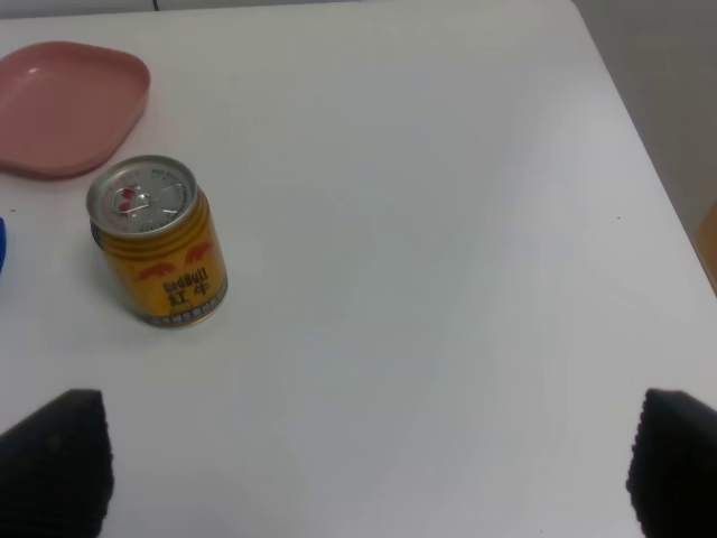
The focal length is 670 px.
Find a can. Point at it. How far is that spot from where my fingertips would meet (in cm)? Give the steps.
Where the fingertips would meet: pixel (382, 446), depth ≈ 12.0 cm
Can: pixel (160, 240), depth ≈ 36.8 cm
Forward = object depth - fingertip depth = 36.8 - 12.0 = 24.8 cm
Right of the fingertips ≈ -11.1 cm
Down from the fingertips ≈ -4.9 cm
Total distance = sqrt(forward^2 + right^2 + down^2) = sqrt(24.8^2 + (-11.1)^2 + (-4.9)^2) = 27.6 cm
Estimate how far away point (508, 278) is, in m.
0.452
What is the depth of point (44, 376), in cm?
40.9
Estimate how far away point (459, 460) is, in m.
0.377
